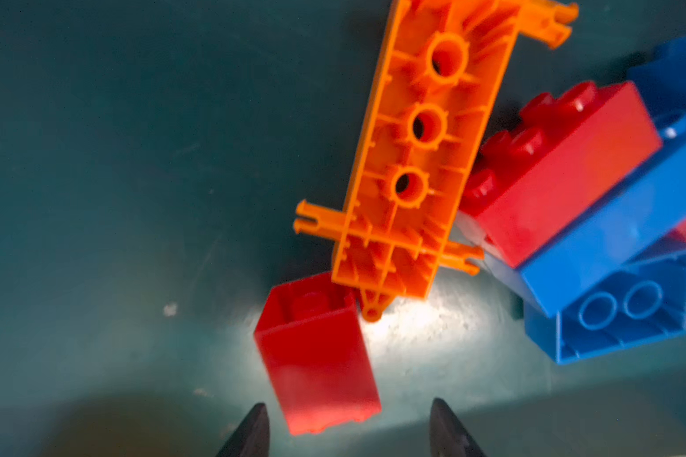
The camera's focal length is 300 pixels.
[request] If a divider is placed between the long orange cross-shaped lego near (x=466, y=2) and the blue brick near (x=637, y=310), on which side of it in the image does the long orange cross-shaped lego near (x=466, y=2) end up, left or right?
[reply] left
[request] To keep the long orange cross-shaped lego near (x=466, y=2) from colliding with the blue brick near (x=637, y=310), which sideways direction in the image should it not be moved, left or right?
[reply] right
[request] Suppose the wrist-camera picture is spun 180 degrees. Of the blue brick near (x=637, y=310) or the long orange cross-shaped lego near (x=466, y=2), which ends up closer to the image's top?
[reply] the blue brick
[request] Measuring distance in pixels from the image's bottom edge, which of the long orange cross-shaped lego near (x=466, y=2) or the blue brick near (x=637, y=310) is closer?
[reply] the blue brick
